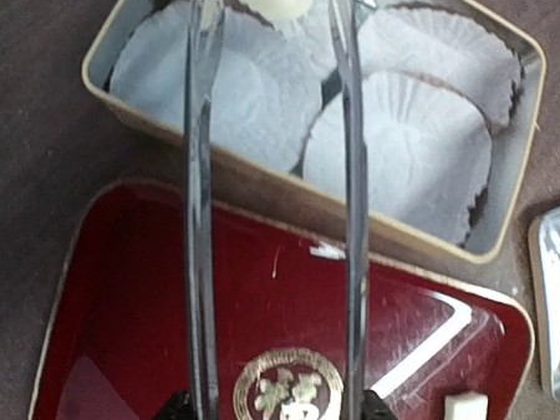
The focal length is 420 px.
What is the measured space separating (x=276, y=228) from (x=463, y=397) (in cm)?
13.8

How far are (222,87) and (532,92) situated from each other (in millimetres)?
151

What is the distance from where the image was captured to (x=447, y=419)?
0.193m

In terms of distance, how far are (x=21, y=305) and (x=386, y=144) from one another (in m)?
0.207

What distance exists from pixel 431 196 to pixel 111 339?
17.7 centimetres

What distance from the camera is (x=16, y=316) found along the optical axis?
0.613 feet

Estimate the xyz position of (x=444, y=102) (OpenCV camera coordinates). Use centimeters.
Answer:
(8.1, -5.2, 18.9)

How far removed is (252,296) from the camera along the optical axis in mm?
197

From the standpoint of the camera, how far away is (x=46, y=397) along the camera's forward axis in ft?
0.563

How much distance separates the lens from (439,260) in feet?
0.689

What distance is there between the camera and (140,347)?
191 mm

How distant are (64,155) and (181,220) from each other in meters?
0.072

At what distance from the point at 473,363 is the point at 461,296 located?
4.3 centimetres

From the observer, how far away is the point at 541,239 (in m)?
0.206

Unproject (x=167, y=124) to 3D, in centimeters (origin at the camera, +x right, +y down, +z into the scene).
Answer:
(-4.3, -3.2, 15.2)

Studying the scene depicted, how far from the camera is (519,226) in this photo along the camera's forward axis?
0.706ft

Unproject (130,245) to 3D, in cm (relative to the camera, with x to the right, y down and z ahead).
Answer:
(-7.2, 1.8, 19.3)

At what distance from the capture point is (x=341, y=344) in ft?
0.656
